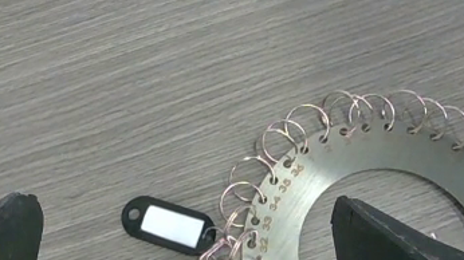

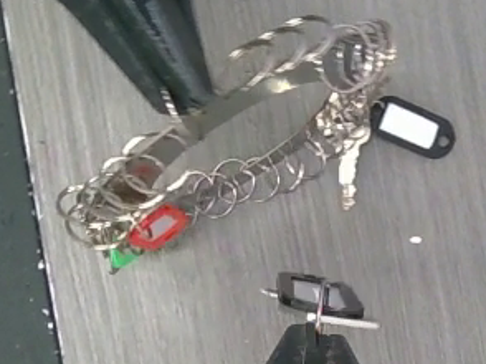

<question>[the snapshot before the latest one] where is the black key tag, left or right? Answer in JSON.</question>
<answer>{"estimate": "left"}</answer>
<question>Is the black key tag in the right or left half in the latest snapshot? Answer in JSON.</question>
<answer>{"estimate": "right"}</answer>
